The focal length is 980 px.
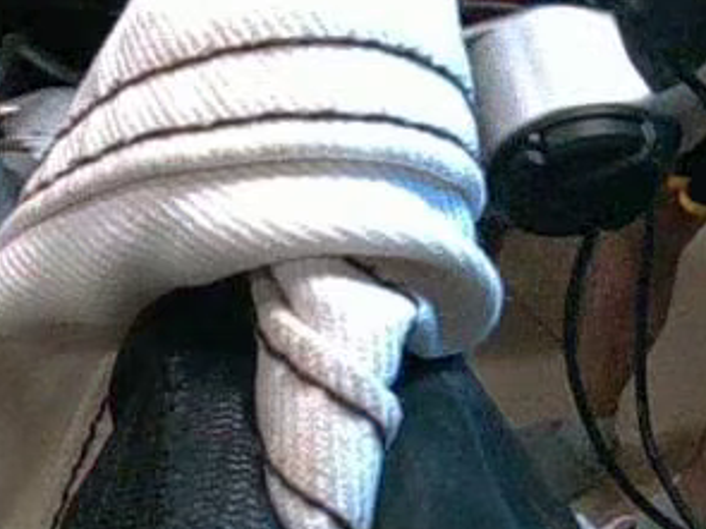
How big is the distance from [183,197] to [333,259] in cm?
1.2

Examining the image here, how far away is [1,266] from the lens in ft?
0.27

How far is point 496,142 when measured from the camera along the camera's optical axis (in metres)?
0.35

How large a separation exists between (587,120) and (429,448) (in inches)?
11.38

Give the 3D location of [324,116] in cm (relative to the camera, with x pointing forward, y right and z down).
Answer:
(6.7, -0.2, -1.0)

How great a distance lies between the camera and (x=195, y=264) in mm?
67

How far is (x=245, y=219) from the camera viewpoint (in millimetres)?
65

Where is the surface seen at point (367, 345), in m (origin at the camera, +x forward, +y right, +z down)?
(0.065, 0.001, 0.006)

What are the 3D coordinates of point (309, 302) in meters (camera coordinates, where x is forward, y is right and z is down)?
(0.065, -0.003, 0.003)

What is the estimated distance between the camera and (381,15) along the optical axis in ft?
0.24

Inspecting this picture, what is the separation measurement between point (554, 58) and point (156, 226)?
303 millimetres

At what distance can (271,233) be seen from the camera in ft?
0.21

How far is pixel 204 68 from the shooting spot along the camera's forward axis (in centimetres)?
7.0

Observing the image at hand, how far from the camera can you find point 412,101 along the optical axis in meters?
0.07

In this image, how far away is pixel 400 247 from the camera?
0.07m
